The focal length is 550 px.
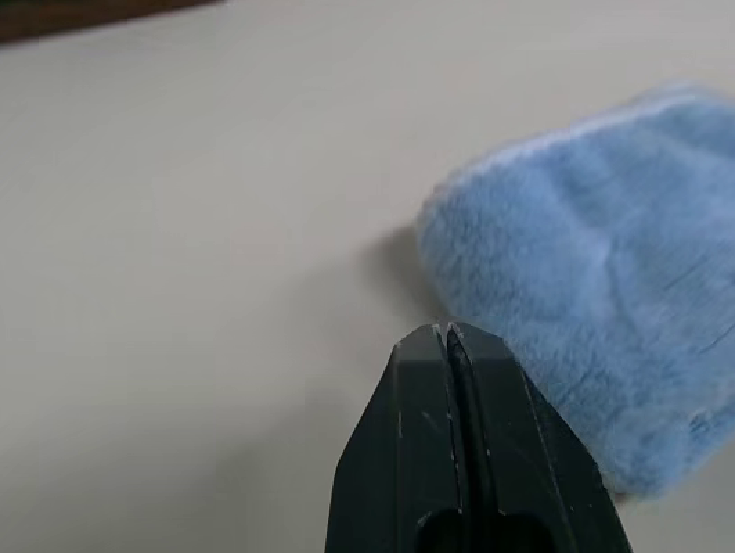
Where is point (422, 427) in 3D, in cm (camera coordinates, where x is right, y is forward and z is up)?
(0.7, 6.5, -1.8)

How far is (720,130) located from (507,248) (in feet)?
0.35

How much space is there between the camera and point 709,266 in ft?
0.50

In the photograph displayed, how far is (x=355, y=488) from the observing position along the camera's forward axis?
0.196 ft

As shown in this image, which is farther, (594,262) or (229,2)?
(229,2)

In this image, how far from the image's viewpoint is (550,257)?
0.15 meters

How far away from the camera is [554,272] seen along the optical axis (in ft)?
0.48

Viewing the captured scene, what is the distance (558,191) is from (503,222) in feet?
0.09

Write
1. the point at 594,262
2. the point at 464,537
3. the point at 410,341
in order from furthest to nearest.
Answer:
1. the point at 594,262
2. the point at 410,341
3. the point at 464,537

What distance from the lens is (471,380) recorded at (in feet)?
0.24

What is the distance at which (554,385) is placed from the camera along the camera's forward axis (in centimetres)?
12.7

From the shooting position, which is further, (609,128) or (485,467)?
(609,128)

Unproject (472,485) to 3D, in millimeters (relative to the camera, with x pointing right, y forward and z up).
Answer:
(12, 62, -24)

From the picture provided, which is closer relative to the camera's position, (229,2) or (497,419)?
(497,419)

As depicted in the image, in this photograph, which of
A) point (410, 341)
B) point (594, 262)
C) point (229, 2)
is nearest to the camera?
point (410, 341)

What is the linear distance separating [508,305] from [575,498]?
8.7 centimetres

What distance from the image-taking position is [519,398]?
0.07 meters

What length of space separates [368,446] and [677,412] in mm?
94

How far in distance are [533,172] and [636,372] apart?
6.8 centimetres

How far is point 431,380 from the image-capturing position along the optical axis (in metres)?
0.07

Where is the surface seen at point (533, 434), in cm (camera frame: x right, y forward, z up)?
(2.0, 6.5, -1.9)

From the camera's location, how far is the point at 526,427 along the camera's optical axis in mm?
65
